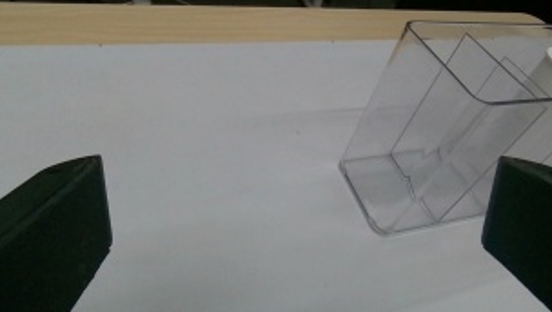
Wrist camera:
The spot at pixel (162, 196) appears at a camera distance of 21.8 centimeters.
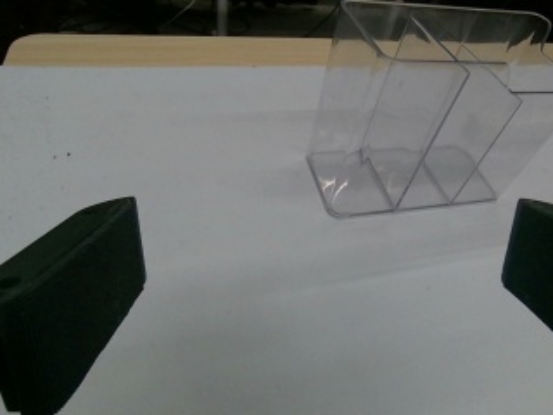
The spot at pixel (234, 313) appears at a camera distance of 17.3 centimeters.
